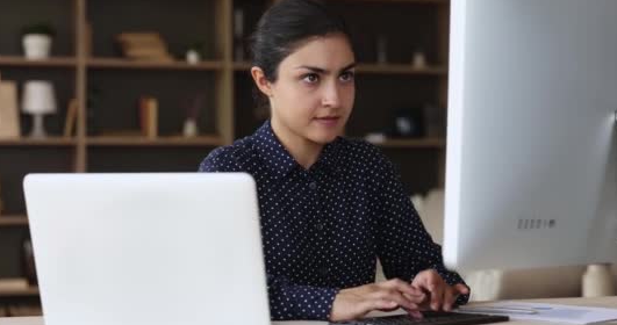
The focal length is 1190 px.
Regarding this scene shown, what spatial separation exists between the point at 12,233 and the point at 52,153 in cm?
43

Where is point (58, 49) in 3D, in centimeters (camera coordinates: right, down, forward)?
(-121, -55, 577)

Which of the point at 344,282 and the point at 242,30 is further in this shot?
the point at 242,30

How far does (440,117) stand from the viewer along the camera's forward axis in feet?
20.3

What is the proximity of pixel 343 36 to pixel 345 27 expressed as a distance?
2.2 inches

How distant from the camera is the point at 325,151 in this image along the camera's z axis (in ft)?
7.50

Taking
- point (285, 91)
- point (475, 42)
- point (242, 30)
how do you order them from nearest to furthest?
point (475, 42) < point (285, 91) < point (242, 30)

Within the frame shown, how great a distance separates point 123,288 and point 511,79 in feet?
1.89

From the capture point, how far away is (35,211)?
62.9 inches

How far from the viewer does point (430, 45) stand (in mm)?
6374

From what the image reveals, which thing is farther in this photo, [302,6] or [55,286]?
[302,6]

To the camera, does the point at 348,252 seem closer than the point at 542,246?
No

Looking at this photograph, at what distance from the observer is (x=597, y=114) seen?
163 centimetres

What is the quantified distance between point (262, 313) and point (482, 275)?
8.14 feet

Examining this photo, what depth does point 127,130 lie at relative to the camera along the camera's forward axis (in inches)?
229

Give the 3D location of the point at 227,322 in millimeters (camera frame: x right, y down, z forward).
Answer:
(-102, 201, 1496)

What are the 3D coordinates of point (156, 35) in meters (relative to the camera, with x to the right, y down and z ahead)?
(-0.73, -0.61, 5.68)

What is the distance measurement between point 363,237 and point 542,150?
770 millimetres

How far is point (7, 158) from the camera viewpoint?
18.8 feet

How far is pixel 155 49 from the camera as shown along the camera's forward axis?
18.5 ft

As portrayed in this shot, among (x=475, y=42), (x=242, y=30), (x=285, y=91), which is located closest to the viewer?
(x=475, y=42)

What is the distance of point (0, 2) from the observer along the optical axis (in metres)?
5.64

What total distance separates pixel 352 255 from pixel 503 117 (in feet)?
2.70
